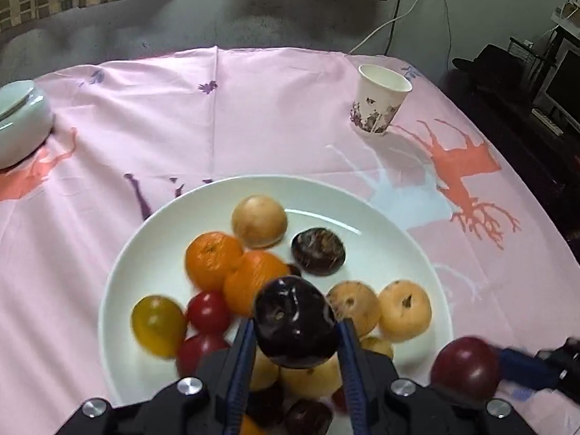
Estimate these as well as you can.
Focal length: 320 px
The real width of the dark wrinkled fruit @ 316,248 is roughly 1.6 inches.
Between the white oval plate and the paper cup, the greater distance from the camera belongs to the paper cup.
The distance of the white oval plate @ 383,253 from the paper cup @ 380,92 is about 8.1 inches.
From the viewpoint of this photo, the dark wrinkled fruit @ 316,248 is 10.0 inches away.
